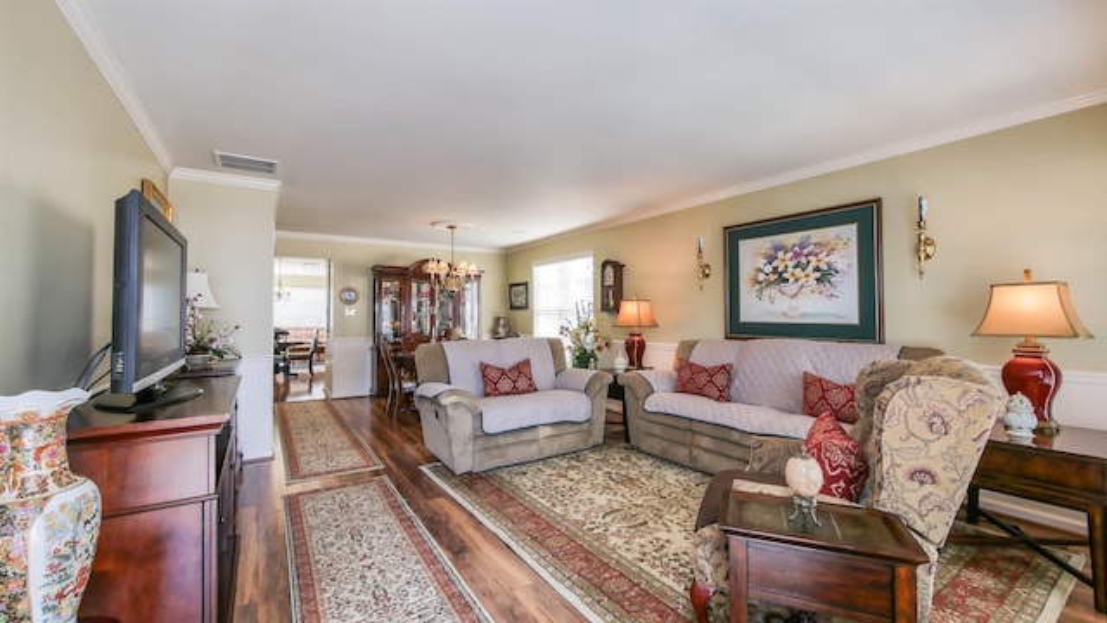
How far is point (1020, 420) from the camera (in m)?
2.230
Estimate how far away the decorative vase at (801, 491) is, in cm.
140.5
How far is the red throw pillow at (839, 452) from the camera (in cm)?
168.8
